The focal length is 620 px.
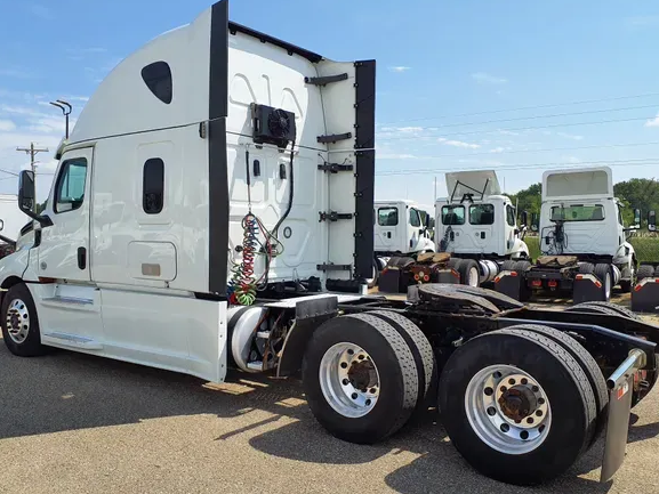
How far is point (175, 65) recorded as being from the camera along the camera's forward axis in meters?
6.05

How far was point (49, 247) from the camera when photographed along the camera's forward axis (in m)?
7.50

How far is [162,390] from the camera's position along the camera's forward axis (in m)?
6.35

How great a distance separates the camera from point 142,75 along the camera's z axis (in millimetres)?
6440

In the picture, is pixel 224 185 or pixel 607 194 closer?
pixel 224 185

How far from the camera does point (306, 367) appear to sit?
5088 mm

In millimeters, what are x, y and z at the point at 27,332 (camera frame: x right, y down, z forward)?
(-3778, 1074, 7698)

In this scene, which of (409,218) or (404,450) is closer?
(404,450)

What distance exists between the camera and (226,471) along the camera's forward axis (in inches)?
166

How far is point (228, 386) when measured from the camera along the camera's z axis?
6513mm

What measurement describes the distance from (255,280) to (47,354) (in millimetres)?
3531

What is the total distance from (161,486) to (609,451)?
2.79m

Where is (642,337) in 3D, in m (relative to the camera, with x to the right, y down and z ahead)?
(2.52, 0.73, 4.96)

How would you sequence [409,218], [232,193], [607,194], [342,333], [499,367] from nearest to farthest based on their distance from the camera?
[499,367] < [342,333] < [232,193] < [607,194] < [409,218]

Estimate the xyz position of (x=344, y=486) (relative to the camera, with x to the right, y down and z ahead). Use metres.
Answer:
(0.10, 1.56, 3.97)

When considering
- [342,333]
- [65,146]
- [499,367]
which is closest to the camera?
[499,367]

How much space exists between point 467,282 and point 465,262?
0.53 meters

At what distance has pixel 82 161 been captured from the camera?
711 centimetres

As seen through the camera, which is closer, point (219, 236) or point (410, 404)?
point (410, 404)

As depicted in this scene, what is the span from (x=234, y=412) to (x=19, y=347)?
3.75 metres

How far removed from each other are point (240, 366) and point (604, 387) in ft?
10.3

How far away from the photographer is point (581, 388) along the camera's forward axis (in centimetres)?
376

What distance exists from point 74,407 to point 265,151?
313 cm
